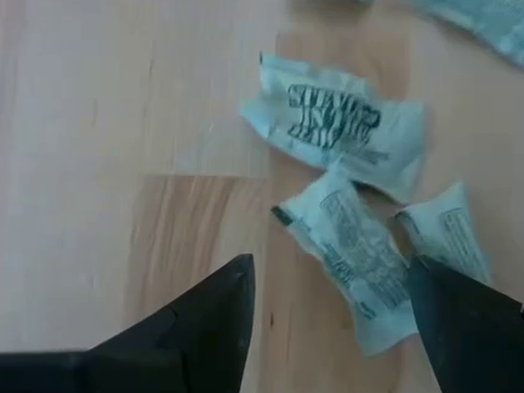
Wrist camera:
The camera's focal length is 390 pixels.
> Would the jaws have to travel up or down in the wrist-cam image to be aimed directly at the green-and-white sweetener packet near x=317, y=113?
up
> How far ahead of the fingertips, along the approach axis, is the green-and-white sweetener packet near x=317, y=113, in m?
0.022 m
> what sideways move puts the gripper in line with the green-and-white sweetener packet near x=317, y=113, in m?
left: 0.005 m
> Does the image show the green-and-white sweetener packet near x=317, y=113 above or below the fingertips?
above
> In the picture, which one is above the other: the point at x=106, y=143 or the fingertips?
the point at x=106, y=143
